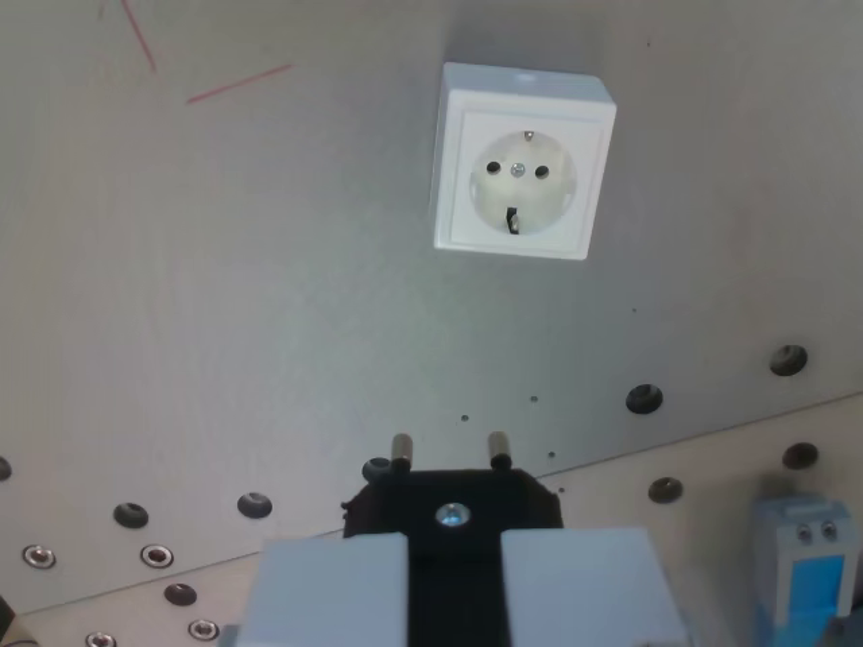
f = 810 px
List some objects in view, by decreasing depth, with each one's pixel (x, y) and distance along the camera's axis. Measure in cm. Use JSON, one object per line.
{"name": "blue terminal block", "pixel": [807, 547], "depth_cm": 40.6}
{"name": "white power socket", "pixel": [521, 155], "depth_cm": 31.2}

